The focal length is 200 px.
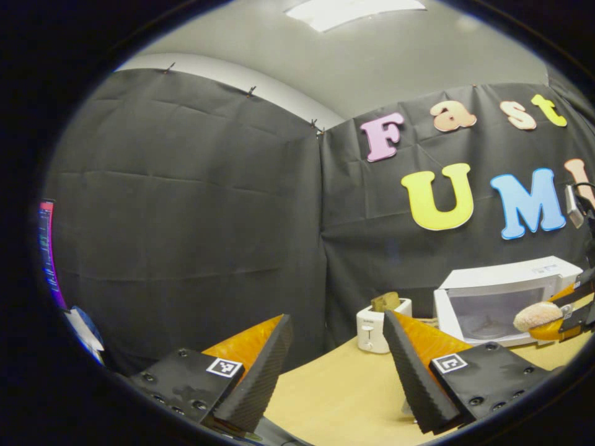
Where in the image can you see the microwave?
(508,291)

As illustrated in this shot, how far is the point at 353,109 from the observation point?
250.9 cm

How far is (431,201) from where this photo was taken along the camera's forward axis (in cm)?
75.6

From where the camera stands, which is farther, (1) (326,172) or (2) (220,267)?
(1) (326,172)

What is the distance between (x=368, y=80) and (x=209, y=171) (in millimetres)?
2463

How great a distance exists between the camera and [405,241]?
81.6cm

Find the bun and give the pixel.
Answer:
(537,314)

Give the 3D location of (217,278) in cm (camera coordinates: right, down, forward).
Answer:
(-33.1, 24.5, 72.4)

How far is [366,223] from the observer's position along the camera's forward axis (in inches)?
37.88

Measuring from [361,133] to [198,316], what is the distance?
147.1cm

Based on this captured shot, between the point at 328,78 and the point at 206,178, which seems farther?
the point at 328,78

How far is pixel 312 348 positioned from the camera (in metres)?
0.869

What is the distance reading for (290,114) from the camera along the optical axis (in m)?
1.300

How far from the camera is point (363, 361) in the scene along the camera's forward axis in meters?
0.462

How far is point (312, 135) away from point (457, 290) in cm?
144.1

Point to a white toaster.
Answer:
(379, 323)

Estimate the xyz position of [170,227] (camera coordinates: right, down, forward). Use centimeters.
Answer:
(-49.7, 1.7, 65.1)

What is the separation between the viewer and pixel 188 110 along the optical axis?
76.2cm

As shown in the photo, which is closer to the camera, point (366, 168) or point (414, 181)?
point (414, 181)

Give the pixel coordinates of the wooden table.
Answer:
(341, 390)

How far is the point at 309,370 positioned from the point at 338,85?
3171 mm
